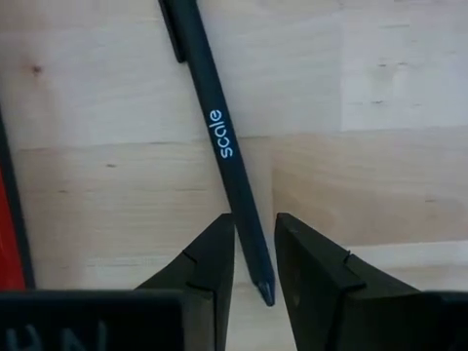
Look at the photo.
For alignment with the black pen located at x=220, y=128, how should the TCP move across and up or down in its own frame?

1.2 cm left; 3.2 cm up

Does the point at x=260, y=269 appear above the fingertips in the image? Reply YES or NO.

NO

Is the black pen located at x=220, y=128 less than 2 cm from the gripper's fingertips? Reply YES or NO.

NO

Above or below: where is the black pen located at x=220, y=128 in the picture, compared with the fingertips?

above

